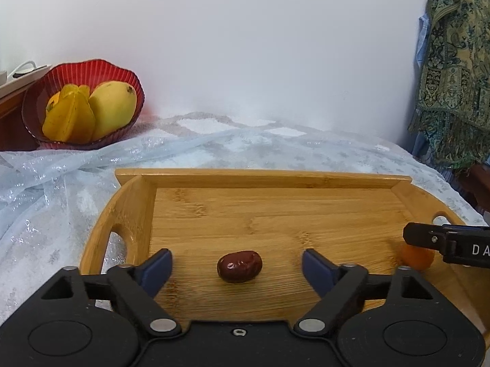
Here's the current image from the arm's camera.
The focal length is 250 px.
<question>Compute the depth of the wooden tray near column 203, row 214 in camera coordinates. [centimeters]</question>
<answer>22.5 cm</answer>
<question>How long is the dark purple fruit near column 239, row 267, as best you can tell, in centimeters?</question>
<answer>3.2 cm</answer>
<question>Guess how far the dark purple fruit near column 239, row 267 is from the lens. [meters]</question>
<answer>0.166 m</answer>
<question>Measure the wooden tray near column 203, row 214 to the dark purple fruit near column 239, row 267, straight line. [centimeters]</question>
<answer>7.4 cm</answer>
